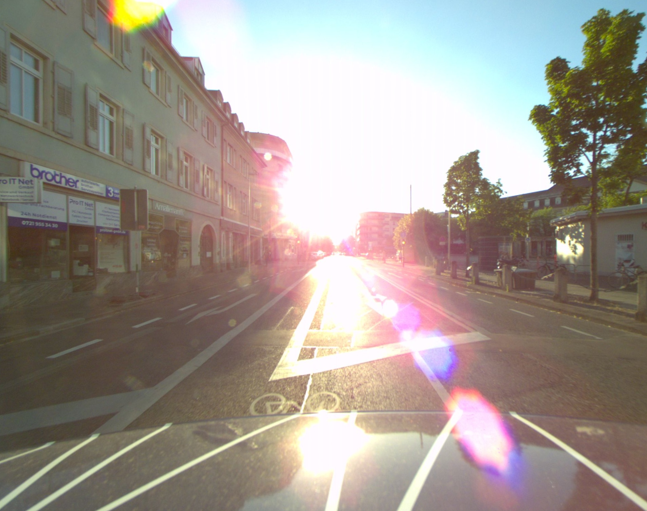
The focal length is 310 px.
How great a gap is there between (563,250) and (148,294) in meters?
26.1

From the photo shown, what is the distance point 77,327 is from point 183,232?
462 inches

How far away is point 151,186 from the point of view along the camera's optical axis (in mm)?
14789

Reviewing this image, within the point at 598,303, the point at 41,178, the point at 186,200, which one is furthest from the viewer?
the point at 186,200

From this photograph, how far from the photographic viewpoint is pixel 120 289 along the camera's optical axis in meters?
12.7

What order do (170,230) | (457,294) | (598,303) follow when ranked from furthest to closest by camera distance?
(170,230) > (457,294) > (598,303)

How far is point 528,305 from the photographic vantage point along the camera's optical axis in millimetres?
9089

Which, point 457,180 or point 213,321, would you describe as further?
point 457,180

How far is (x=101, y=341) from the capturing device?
261 inches

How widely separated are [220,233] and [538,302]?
19837 millimetres

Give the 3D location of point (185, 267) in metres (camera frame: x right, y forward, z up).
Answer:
(-7.47, 17.95, -0.69)

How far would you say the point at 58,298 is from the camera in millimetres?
10092

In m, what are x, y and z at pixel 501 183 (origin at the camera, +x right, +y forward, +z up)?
(16.19, 26.35, 6.51)

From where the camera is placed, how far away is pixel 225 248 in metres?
24.3

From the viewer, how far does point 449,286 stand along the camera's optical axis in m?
15.0

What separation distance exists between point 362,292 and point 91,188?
10009 mm

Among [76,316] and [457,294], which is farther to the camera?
[457,294]

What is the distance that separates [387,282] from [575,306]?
866 cm

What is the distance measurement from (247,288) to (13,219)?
807 centimetres

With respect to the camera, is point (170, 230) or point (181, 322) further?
point (170, 230)

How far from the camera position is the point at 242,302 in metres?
11.2

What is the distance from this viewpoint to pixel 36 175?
9331mm

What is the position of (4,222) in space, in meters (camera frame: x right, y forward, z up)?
(-7.92, 8.66, 0.83)
